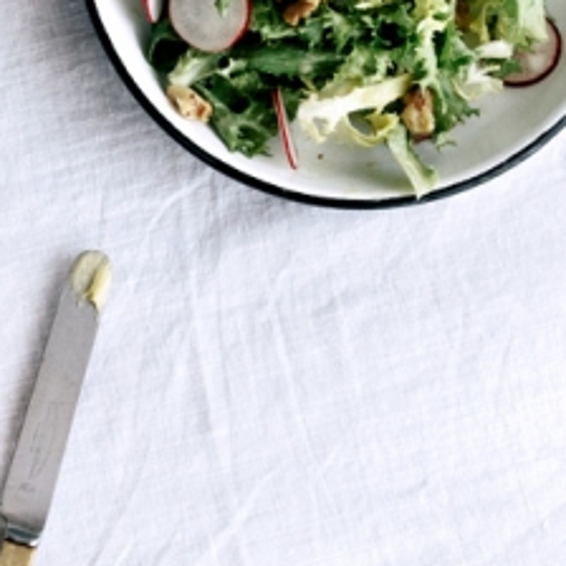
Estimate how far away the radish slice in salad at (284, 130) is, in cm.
101.8
